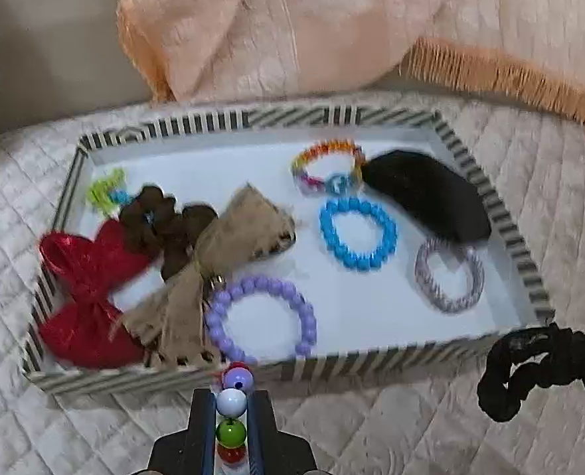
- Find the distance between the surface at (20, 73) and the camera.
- Roughly 15.6 inches.
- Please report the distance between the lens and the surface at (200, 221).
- Approximately 10.0 inches.
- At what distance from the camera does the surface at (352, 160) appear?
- Maybe 14.0 inches.
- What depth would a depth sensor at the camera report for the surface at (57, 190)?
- 13.1 inches, roughly.
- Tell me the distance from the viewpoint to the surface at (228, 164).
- Its depth is about 13.6 inches.
